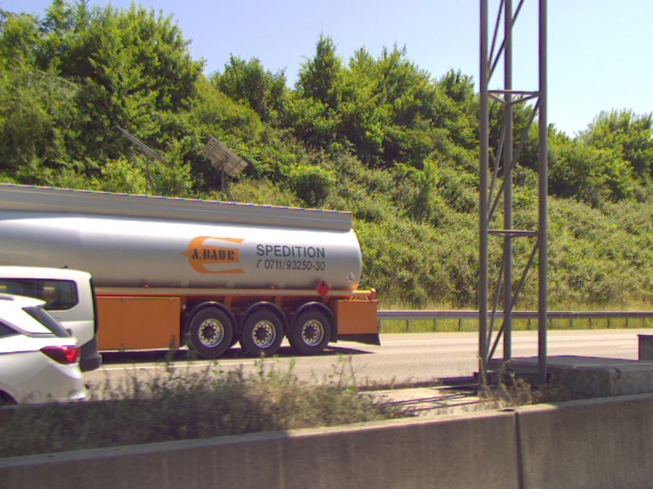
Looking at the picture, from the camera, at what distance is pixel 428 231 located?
35.6 metres

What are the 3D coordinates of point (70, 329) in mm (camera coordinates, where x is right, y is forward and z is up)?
(-2469, 6618, -787)

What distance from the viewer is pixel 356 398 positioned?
3.79 m

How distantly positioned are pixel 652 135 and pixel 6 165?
52.5 meters

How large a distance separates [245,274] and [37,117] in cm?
1886

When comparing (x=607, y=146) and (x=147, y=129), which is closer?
(x=147, y=129)

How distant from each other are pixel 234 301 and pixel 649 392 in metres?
11.7

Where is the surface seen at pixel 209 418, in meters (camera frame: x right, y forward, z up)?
(-0.59, 3.43, -0.83)

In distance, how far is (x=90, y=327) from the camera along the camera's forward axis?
22.4 feet

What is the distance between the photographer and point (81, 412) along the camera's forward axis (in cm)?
396

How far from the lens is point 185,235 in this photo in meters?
15.0

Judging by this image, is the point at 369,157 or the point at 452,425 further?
the point at 369,157

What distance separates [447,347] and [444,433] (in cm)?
1426

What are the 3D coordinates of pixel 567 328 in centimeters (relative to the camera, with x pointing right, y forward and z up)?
(894, 2644, -304)

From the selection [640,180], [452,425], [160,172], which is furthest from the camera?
[640,180]

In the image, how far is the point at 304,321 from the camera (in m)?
16.7

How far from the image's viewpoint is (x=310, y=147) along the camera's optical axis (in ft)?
131

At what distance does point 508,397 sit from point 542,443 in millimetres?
325

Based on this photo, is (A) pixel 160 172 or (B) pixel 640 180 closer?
(A) pixel 160 172

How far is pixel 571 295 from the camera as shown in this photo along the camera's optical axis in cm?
3690

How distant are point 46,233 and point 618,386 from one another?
11376 mm

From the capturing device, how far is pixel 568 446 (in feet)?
13.8

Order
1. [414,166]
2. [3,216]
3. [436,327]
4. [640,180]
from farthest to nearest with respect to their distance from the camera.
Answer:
1. [640,180]
2. [414,166]
3. [436,327]
4. [3,216]
